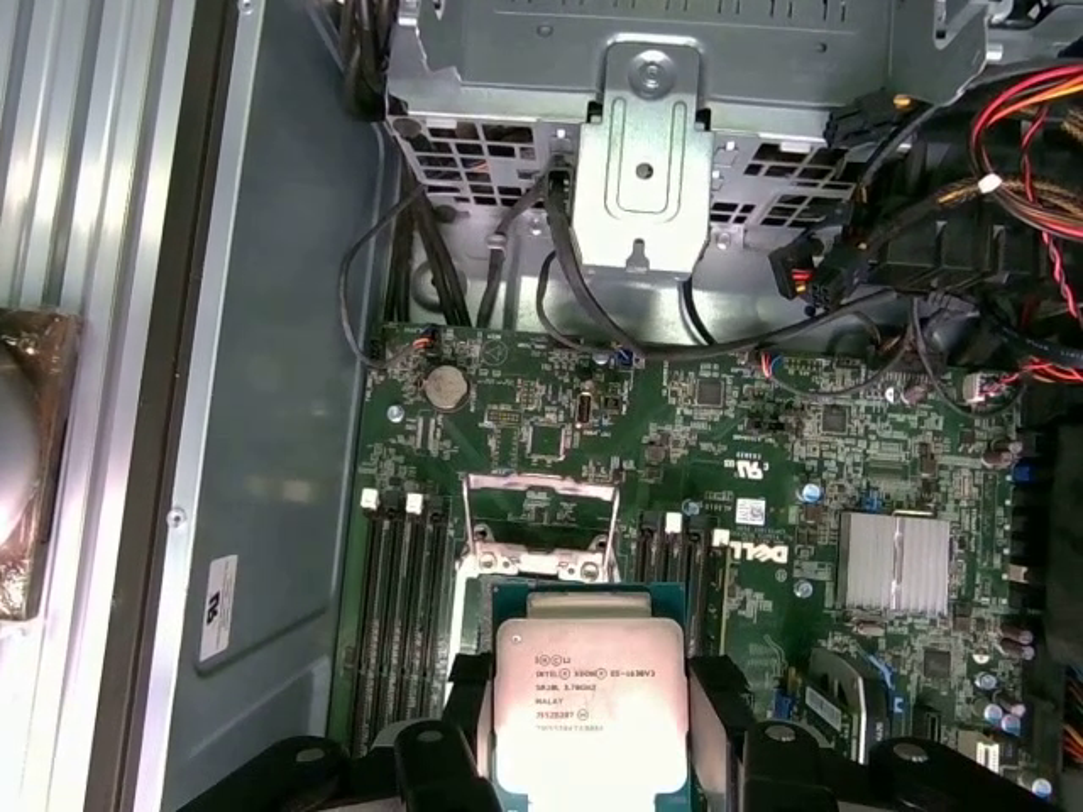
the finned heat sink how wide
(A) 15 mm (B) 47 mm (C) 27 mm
B
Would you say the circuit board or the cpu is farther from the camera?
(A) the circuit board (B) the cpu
A
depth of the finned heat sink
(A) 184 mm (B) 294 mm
B
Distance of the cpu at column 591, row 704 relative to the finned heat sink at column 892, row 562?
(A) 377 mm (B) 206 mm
B
